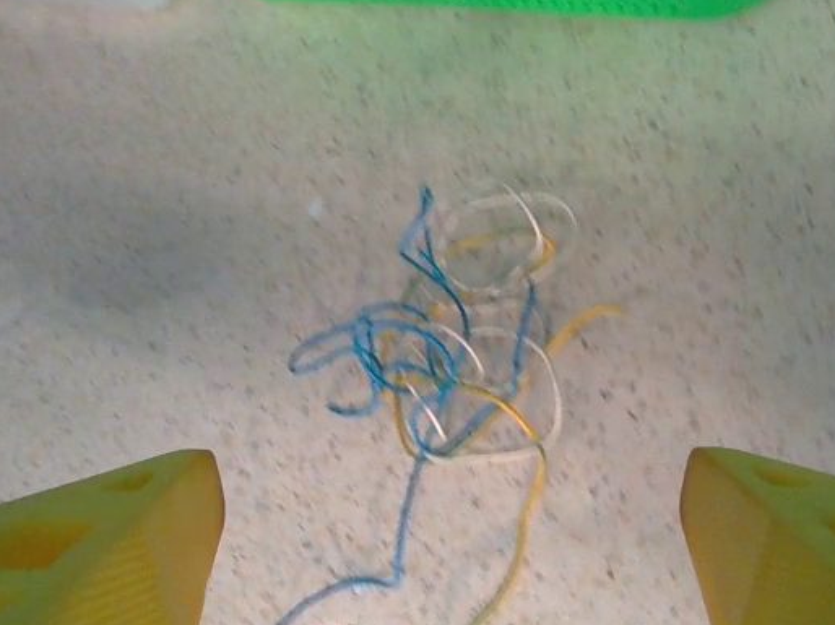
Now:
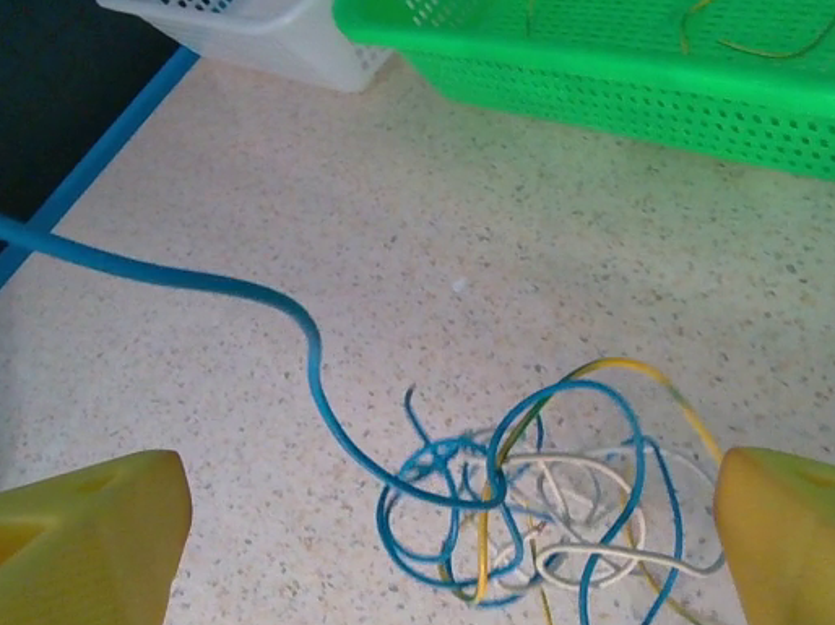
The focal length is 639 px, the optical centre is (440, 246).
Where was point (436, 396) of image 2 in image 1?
[312, 336]
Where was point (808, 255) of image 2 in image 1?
[667, 106]
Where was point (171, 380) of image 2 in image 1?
[27, 379]
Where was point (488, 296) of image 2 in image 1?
[347, 215]
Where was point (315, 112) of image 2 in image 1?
[123, 40]
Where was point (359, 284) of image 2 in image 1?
[209, 230]
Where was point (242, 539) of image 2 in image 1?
hidden
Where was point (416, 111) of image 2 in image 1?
[234, 18]
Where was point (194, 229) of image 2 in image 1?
[15, 204]
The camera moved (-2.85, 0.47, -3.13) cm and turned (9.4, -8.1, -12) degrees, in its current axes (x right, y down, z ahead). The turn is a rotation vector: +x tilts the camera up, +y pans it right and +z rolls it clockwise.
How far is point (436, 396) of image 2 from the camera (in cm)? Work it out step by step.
In image 1: (312, 336)
Lens distortion: small
With the camera's turn undone = (312, 336) rotated by (-9.4, 8.1, 12) degrees = (374, 423)
Parallax in x = 374 − 436 = -62 px
Pixels from centre = 374 − 440 = -66 px
Depth = (focal length × move right − pixels from centre × move ahead) ÷ parallax = (639 × (-2.85) − (-66) × (-3.13)) ÷ (-62) = (-1821.15 − 206.58) ÷ (-62) = -2027.73 ÷ (-62) = 32.7 cm
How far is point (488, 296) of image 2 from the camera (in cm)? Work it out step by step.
In image 1: (347, 215)
Lens distortion: small
With the camera's turn undone = (347, 215) rotated by (-9.4, 8.1, 12) degrees = (435, 310)
Parallax in x = 435 − 488 = -53 px
Pixels from centre = 435 − 440 = -5 px
Depth = (focal length × move right − pixels from centre × move ahead) ÷ parallax = (639 × (-2.85) − (-5) × (-3.13)) ÷ (-53) = (-1821.15 − 15.65) ÷ (-53) = -1836.8 ÷ (-53) = 34.7 cm
